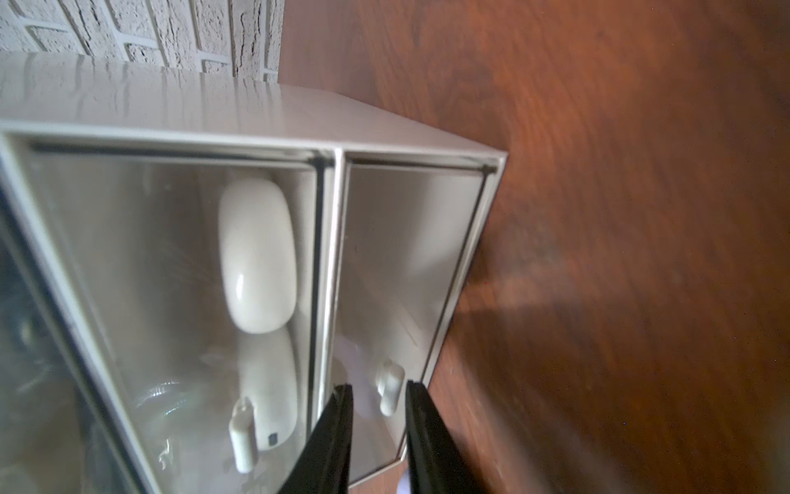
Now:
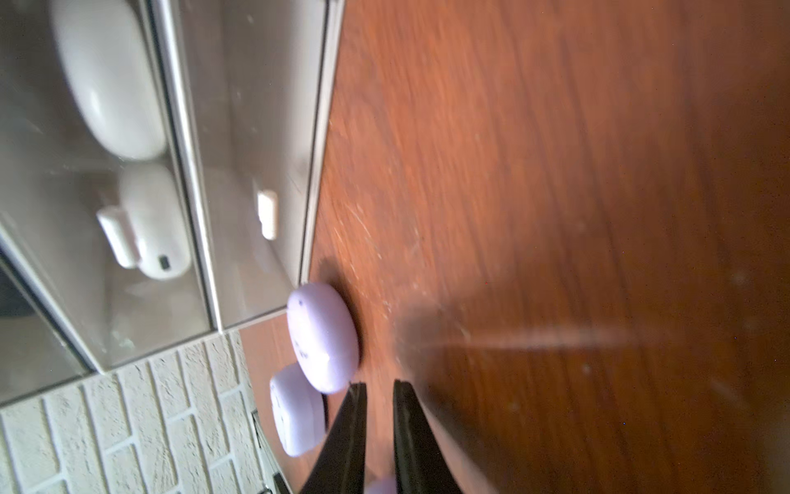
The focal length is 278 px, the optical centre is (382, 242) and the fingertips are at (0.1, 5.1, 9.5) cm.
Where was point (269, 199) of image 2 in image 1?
[392, 377]
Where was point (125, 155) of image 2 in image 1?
[255, 331]
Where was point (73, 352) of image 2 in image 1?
out of view
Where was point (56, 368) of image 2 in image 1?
out of view
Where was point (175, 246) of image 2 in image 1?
[285, 417]
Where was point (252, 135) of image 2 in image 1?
[375, 300]
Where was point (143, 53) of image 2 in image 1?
[291, 236]
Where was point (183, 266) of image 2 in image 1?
[289, 433]
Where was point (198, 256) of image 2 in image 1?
[309, 419]
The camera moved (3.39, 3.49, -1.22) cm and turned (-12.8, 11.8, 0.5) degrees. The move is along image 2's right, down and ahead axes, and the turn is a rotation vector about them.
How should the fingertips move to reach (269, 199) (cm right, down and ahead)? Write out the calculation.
Match in image 1: (392, 377)
Lens distortion: small, but non-square pixels can throw off triangulation
Estimated depth ≈ 11.2 cm
Right of the camera = (x - centre x) × depth / focal length = (269 - 382) × 11.2 / 278 = -4.6 cm
Down from the camera = (y - centre y) × depth / focal length = (199 - 242) × 11.2 / 278 = -1.7 cm
From the fingertips = (right, down, depth) - fingertips = (-4.6, -1.7, 11.2) - (0.1, 5.1, 9.5) = (-4.7, -6.8, 1.7) cm
Would closing now pinch that exact spot? no
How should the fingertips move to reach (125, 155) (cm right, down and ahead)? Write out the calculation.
Match in image 1: (255, 331)
Lens distortion: small, but non-square pixels can throw off triangulation
Estimated depth ≈ 9.1 cm
Right of the camera = (x - centre x) × depth / focal length = (125 - 382) × 9.1 / 278 = -8.4 cm
Down from the camera = (y - centre y) × depth / focal length = (155 - 242) × 9.1 / 278 = -2.8 cm
From the fingertips = (right, down, depth) - fingertips = (-8.4, -2.8, 9.1) - (0.1, 5.1, 9.5) = (-8.5, -7.9, -0.4) cm
Would closing now pinch that exact spot? no
